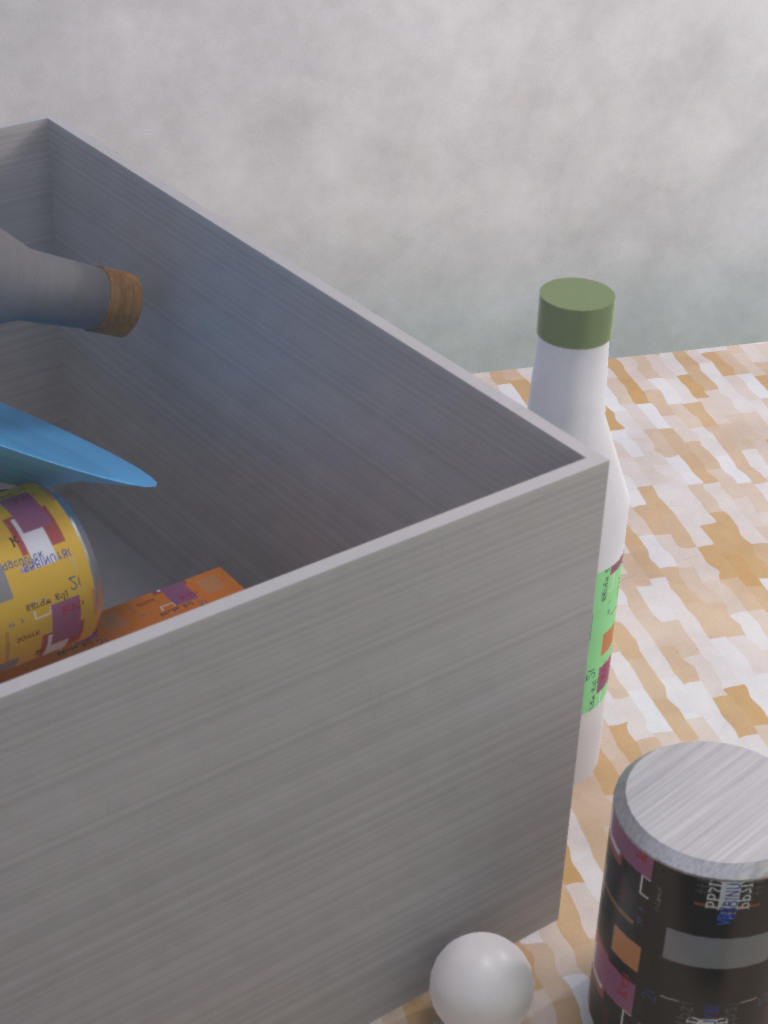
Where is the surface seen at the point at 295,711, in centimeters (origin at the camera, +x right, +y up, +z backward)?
(-2.9, -6.5, -62.3)

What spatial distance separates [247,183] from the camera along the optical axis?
3.828 feet

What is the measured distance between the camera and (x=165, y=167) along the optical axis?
1146 mm

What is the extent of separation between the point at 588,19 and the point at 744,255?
215 millimetres

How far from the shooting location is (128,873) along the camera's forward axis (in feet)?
1.995

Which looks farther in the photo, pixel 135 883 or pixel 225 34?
pixel 225 34

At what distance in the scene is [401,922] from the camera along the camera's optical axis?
714 mm

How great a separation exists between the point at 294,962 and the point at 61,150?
1.413 feet

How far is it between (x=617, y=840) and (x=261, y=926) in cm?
13.0

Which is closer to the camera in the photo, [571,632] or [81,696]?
[81,696]

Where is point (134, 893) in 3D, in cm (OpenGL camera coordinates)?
(-8.1, -12.3, -61.4)

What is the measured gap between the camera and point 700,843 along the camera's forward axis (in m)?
0.662

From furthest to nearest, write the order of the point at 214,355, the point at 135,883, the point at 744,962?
the point at 214,355 > the point at 744,962 > the point at 135,883

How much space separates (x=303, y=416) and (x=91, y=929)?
0.902 feet

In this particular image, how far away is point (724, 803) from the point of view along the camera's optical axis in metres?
0.680

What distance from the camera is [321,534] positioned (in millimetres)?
832

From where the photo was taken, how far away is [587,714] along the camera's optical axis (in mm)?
835

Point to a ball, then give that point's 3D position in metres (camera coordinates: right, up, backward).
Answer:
[481, 981], at (0.036, -0.174, -0.704)
